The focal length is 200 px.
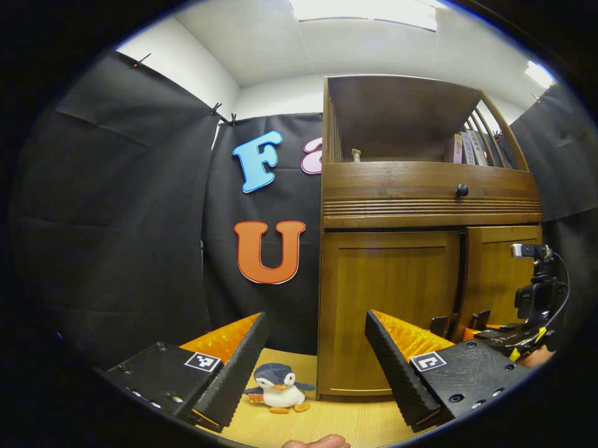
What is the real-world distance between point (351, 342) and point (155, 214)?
0.712 meters

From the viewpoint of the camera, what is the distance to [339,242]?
338 millimetres

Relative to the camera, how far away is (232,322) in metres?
0.765

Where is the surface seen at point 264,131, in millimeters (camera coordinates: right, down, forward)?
(-189, -532, 908)

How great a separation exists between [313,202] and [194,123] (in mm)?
673

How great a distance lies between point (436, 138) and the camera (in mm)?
641

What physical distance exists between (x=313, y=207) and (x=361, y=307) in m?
0.538

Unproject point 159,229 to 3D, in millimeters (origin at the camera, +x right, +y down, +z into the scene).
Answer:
(-490, 18, 570)

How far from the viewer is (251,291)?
0.771 metres

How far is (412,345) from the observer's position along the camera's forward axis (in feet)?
0.254

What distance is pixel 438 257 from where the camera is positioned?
0.953ft

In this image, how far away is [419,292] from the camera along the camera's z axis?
296 millimetres

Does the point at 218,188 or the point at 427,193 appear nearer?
the point at 427,193

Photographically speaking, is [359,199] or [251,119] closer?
[359,199]

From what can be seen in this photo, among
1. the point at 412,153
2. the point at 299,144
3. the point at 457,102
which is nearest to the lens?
the point at 457,102

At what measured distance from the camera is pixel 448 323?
10.51 inches

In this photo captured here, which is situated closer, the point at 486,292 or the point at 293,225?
the point at 486,292

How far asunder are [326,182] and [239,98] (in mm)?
1883

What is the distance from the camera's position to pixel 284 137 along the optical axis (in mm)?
897

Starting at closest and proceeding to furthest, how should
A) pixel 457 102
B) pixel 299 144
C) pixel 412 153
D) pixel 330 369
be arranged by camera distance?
pixel 330 369, pixel 457 102, pixel 412 153, pixel 299 144

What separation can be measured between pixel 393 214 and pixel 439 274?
6.21 inches

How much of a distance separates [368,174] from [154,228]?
672mm

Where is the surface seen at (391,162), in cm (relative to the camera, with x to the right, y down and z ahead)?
(17.5, -13.7, 33.7)
